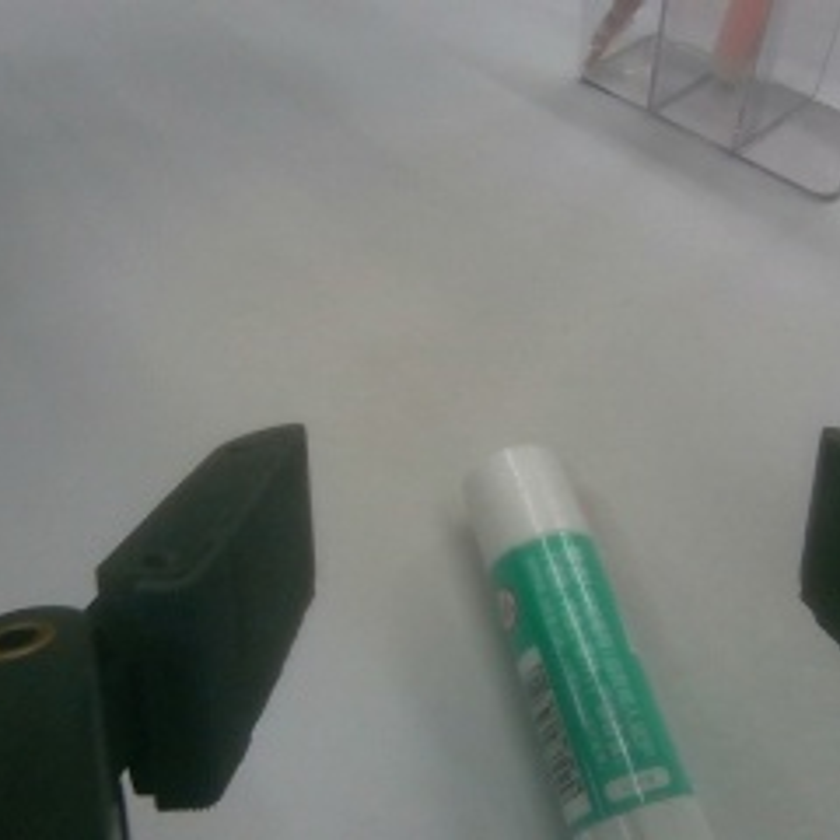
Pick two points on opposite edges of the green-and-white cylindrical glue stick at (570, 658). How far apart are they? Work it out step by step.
Physical size ~ 2.4 cm
Endpoints: (520, 679), (627, 635)
Size in the image = sqrt((627 - 520)**2 + (679 - 635)**2) = 116 px
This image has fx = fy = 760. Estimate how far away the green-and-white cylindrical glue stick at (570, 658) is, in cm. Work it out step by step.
Distance from the camera = focal length * physical size / size in the image = 760 * 2.4 / 116 = 15.7 cm
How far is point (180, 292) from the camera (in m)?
0.254
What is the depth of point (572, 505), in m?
0.177
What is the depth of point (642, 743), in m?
0.140
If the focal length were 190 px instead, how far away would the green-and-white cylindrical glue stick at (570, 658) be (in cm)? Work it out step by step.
Distance from the camera = focal length * physical size / size in the image = 190 * 2.4 / 116 = 3.9 cm
